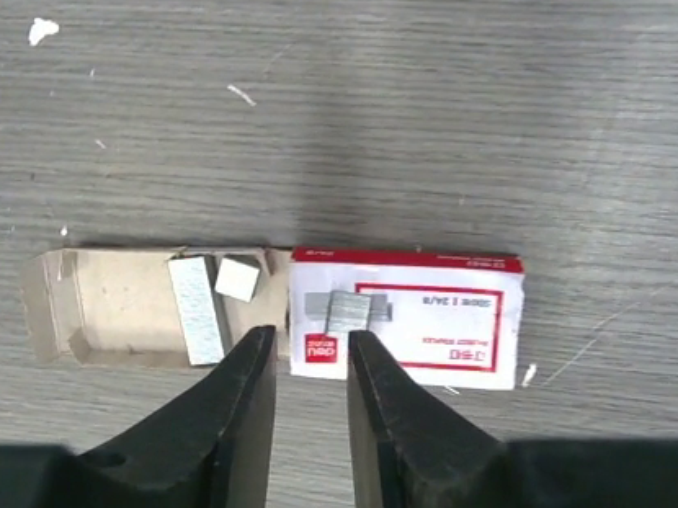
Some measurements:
When the spot at (51, 72) and the spot at (371, 451) are compared by distance to the camera, the closer is the spot at (371, 451).
When the spot at (141, 182) and the spot at (660, 2) are compared by distance to the camera, the closer is the spot at (660, 2).
The distance between the lens and the spot at (427, 329) is 8 inches.
